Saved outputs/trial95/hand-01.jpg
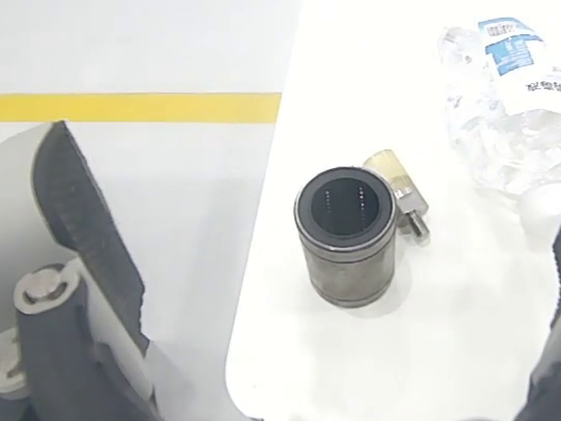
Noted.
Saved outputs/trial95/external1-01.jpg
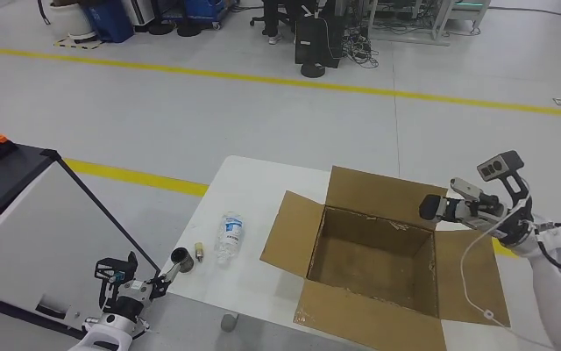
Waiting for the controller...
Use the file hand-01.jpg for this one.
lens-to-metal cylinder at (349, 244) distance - 9.3 inches.
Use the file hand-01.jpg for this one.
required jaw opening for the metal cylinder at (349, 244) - 1.8 inches.
